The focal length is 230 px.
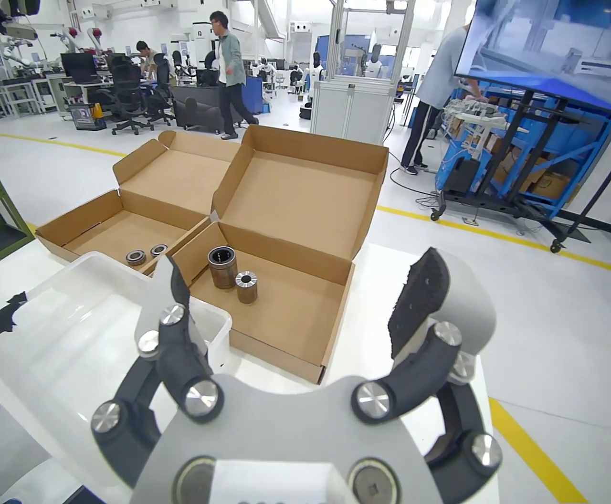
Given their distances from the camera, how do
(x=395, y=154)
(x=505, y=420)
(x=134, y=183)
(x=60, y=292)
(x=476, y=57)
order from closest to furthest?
(x=60, y=292) → (x=134, y=183) → (x=505, y=420) → (x=476, y=57) → (x=395, y=154)

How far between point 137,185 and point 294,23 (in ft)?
21.89

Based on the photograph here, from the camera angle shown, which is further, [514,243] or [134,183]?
[514,243]

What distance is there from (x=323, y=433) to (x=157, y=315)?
72mm

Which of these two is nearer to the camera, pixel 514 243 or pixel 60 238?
pixel 60 238

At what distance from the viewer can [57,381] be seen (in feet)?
0.99

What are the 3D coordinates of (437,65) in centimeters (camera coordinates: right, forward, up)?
(135.4, 209.7, 172.7)

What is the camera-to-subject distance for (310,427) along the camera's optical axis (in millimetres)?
53

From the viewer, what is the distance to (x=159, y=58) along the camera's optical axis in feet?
10.56

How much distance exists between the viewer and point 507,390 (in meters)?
0.87

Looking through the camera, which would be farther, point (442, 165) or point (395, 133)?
point (395, 133)

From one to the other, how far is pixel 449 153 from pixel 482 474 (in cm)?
286.1

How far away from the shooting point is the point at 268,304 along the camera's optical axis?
0.43 m

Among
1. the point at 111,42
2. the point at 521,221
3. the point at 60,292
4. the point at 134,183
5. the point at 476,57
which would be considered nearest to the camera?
the point at 60,292

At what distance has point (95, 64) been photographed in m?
2.93

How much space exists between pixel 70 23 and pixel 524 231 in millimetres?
8982

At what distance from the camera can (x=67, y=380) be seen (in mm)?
304

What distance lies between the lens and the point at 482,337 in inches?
2.92

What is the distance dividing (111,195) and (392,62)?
2.95 m

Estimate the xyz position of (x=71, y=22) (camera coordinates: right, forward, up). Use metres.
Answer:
(-5.099, 4.334, 4.920)

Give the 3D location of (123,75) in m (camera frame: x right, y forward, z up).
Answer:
(-2.395, 2.915, 2.275)

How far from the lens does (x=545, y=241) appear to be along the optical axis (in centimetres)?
174.5

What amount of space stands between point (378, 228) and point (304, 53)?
5.82 metres
